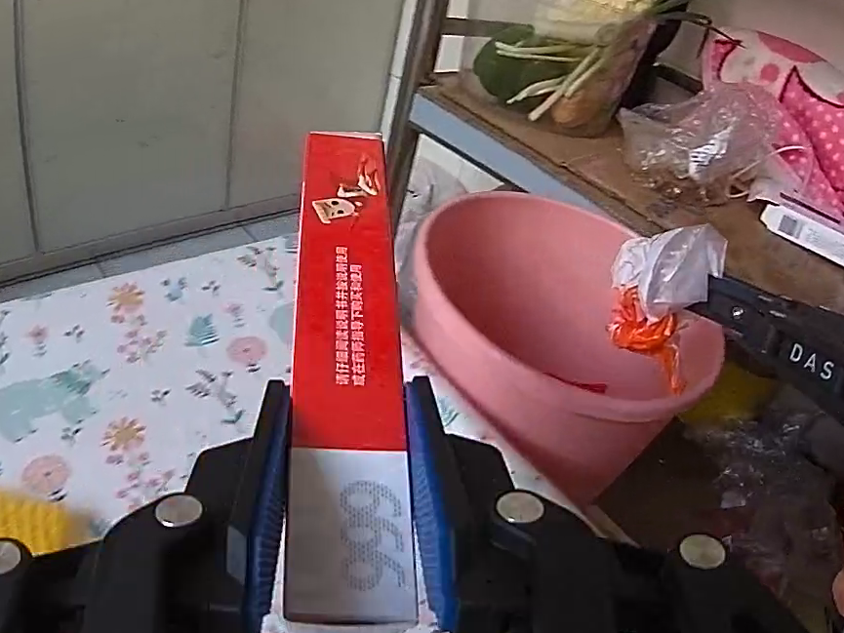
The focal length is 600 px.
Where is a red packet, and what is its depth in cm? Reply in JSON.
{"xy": [346, 515], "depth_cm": 10.1}
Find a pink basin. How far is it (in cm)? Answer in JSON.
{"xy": [509, 268], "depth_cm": 48.3}
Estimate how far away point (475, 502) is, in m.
0.083
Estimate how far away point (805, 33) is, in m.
0.600
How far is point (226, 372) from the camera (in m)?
0.318
